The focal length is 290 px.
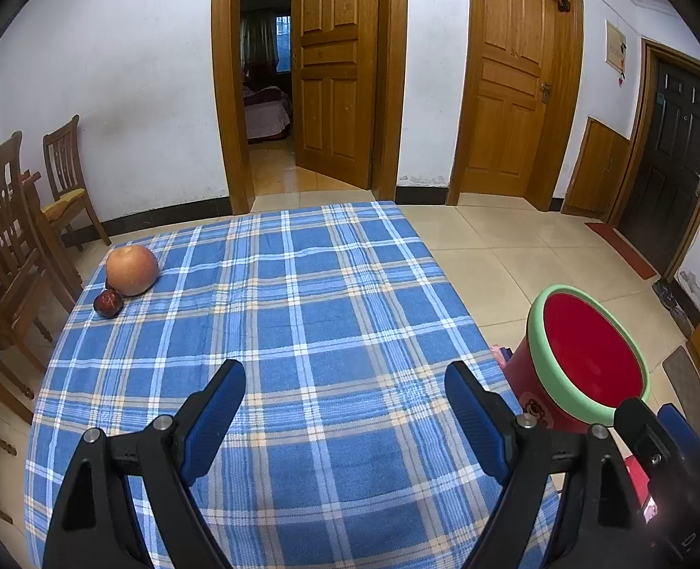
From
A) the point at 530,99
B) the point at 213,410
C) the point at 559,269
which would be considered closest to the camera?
the point at 213,410

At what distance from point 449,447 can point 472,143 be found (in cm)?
197.2

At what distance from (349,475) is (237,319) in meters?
0.193

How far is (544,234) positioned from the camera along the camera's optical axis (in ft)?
5.135

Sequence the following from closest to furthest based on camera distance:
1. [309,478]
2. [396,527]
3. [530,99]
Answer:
[396,527], [309,478], [530,99]

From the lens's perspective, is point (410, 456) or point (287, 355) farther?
point (287, 355)

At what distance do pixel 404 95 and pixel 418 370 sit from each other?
1480 mm

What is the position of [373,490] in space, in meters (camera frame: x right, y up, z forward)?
(0.017, -0.150, 0.167)

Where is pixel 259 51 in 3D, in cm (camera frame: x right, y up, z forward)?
(-118.7, 307.6, 268.5)

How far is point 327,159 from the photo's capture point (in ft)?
6.430

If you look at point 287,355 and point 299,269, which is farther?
point 299,269

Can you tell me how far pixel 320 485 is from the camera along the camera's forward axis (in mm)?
170

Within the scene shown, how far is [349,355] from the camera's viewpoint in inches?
10.17

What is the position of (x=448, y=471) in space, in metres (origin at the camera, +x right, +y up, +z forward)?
(0.076, -0.143, 0.175)

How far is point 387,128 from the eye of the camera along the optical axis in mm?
1364

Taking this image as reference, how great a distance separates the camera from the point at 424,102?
4.191 feet

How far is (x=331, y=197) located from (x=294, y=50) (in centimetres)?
123.4

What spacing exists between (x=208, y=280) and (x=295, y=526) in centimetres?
29.1

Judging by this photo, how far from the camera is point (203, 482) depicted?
0.159 m

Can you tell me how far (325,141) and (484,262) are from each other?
1.387 metres

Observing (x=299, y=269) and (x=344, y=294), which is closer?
(x=344, y=294)

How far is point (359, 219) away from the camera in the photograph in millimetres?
437

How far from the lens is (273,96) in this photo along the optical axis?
288.3 centimetres
